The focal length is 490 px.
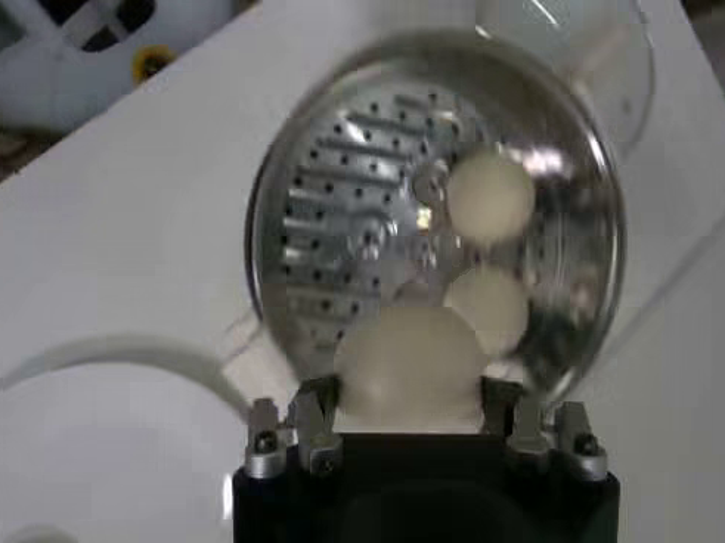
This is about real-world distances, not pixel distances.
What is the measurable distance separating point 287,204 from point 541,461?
274mm

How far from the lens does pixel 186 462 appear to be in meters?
0.495

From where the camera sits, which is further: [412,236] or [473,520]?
[412,236]

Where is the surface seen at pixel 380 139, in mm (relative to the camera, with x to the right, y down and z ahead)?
(15, -106, 393)

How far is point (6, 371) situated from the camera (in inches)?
17.92

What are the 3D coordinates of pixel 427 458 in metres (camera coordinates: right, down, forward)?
(0.021, 0.059, 0.153)

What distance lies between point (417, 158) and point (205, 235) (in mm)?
231

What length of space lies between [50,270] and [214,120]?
208 millimetres

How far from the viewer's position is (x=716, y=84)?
690 millimetres

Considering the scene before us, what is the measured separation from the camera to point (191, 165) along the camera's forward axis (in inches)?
19.42

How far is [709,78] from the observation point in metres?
0.685

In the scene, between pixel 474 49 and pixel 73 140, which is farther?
pixel 73 140

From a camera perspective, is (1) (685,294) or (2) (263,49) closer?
(2) (263,49)

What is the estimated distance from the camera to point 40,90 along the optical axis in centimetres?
91.4

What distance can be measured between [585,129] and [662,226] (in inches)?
15.15

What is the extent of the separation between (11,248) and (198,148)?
18.8 centimetres

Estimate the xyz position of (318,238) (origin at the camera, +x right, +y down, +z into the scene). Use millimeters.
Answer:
(-34, -26, 381)

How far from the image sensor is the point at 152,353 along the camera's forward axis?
49.0 cm

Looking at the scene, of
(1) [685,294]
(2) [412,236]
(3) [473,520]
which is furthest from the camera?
(1) [685,294]

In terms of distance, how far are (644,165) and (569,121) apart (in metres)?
0.355

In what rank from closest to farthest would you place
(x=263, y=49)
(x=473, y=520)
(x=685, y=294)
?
(x=473, y=520), (x=263, y=49), (x=685, y=294)

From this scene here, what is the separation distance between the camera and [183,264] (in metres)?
0.495

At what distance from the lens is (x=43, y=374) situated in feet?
1.453
